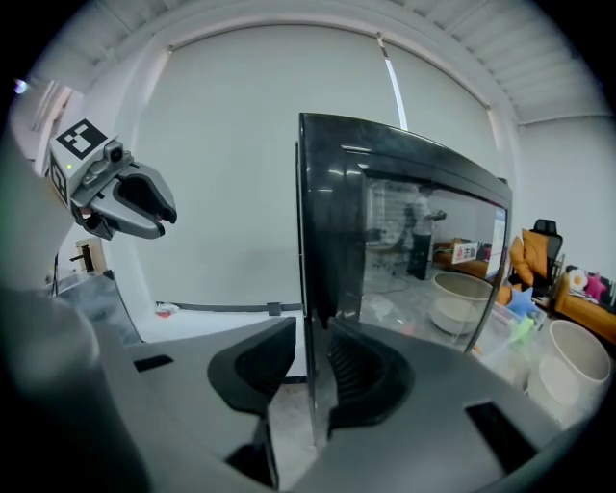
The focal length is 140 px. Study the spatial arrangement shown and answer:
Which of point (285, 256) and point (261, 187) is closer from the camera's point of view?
point (261, 187)

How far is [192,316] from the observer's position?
30.51 inches

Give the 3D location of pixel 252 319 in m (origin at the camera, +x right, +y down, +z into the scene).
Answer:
(-0.368, 0.456, 0.823)

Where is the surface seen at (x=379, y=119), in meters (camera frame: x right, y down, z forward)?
(0.403, -0.748, 0.645)

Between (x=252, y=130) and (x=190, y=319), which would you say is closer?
(x=252, y=130)

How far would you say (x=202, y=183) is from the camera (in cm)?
62.0

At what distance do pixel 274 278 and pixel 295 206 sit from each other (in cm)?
41.4

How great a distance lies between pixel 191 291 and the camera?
2.488 ft

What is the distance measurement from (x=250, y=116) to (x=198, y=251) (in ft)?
2.574

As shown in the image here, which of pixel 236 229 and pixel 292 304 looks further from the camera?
pixel 292 304

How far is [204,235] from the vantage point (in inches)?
26.96

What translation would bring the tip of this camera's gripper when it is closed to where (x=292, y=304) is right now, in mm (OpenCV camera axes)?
(-112, 309, 759)

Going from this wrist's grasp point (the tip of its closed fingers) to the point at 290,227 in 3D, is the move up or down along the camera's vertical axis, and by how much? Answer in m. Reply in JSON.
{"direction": "up", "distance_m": 0.151}

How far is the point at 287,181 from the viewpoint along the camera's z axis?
0.676m

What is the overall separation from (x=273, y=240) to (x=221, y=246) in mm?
293

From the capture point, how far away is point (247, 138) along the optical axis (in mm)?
599

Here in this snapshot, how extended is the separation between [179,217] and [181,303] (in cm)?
60.6

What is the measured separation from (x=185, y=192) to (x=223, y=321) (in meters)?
0.800

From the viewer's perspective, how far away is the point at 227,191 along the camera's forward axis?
65.0cm

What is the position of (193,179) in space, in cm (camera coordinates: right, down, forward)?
(-62.3, -35.7, 60.7)

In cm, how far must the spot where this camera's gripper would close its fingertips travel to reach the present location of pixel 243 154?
79.7

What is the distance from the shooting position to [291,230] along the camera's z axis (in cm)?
73.8

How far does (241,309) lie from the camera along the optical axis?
33.56 inches

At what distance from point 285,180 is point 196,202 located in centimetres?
49.1
